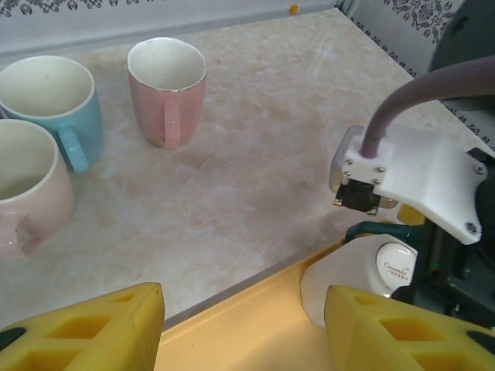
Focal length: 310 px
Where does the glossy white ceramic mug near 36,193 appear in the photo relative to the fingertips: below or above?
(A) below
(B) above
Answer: B
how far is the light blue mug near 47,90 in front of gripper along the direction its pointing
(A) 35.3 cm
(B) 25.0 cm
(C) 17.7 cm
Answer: B
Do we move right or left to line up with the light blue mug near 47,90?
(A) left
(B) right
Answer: A
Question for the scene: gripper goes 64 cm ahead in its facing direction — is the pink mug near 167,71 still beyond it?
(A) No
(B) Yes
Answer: A
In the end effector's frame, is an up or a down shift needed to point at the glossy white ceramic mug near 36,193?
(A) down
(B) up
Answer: A
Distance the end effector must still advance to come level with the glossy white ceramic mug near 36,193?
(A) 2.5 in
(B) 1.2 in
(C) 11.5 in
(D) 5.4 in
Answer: D
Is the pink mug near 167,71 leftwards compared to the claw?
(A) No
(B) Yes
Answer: B
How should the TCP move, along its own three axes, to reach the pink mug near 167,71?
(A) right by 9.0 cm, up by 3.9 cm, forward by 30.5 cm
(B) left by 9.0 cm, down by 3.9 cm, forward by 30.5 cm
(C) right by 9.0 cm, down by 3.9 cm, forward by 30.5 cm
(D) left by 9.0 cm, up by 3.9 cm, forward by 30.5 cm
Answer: D
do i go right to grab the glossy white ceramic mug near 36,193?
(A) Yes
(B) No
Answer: B
